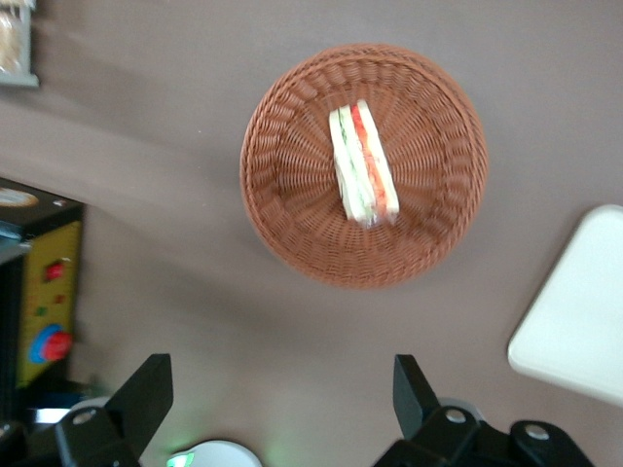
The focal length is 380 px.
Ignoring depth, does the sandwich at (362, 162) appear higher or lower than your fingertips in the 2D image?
Higher.
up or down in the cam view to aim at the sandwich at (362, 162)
Up.
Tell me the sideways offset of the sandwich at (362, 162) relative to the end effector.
Right by 6.6 cm.
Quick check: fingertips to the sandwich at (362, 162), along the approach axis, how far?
Approx. 26.6 cm.
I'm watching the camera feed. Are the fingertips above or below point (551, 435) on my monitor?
Above.
